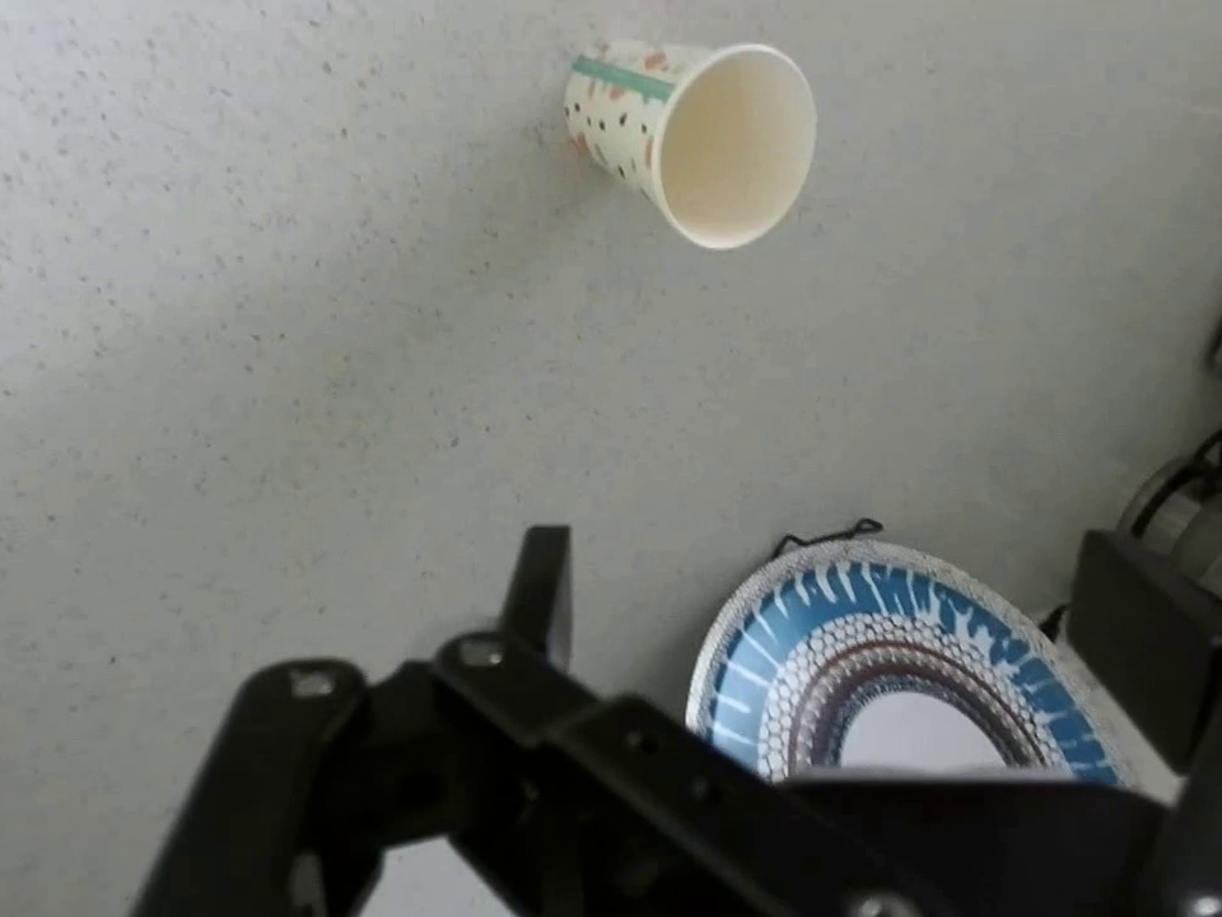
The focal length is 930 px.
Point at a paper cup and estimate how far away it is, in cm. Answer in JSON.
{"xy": [724, 125], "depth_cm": 44.8}
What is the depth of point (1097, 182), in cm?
75.0
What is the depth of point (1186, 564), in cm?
108.4
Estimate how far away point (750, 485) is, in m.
0.70
